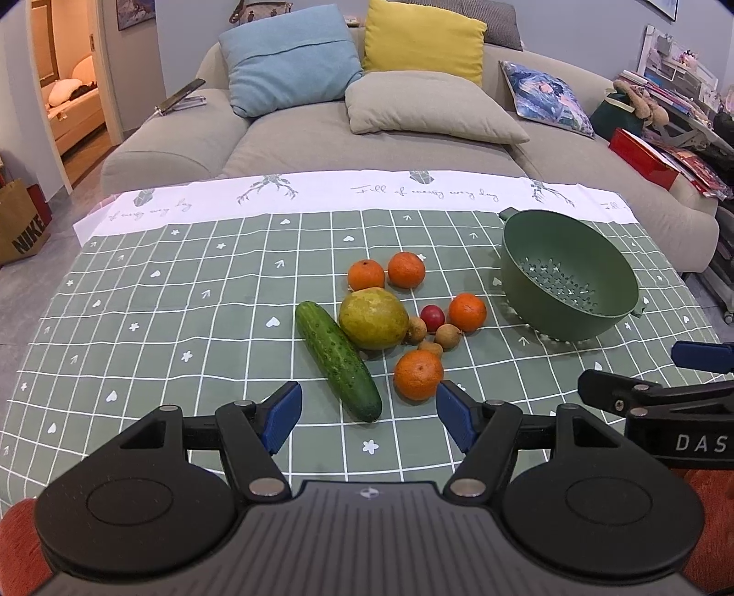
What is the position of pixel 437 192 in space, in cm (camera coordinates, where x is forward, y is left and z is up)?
(58.1, -12.3, 20.5)

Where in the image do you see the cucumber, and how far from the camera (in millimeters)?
[337, 360], 304 millimeters

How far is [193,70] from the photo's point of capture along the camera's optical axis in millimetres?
1064

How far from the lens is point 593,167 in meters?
0.77

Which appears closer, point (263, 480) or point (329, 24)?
point (263, 480)

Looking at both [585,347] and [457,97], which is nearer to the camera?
[585,347]

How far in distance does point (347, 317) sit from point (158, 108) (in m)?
0.91

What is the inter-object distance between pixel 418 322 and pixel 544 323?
0.14 metres

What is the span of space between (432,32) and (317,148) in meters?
0.70

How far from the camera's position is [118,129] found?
1.91 metres

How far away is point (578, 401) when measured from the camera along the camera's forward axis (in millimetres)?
314

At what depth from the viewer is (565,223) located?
417mm

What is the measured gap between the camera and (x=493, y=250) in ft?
1.55

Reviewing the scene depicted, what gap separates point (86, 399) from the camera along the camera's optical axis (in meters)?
0.28

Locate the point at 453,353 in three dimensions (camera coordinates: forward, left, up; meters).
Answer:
(0.355, -0.091, -0.050)

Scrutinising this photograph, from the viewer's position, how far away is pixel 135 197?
0.56 m

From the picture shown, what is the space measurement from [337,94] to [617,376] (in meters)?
1.08

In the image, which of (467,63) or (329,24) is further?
(467,63)
